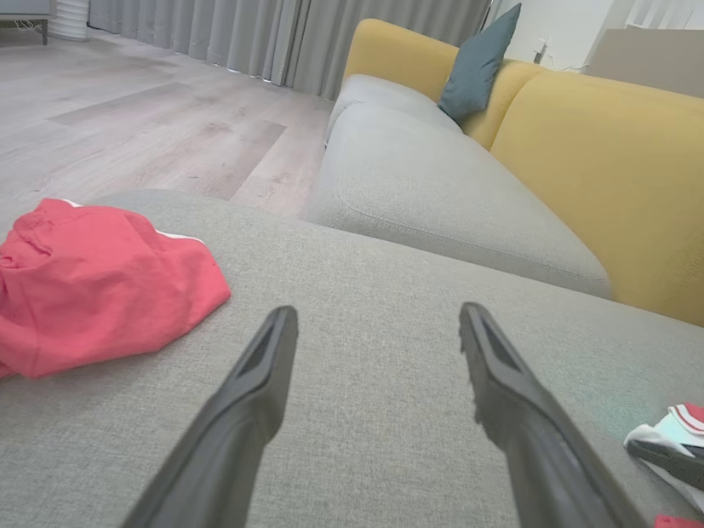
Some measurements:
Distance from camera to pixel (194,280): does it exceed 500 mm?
no
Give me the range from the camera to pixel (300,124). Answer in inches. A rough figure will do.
100 in from the camera.
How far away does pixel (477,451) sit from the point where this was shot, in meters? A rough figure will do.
It's 0.24 m away.
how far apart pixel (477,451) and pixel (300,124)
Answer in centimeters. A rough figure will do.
~250 cm
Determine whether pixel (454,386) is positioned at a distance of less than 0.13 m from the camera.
no
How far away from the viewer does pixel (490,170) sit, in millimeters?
Pixel (490,170) sits about 1102 mm away.
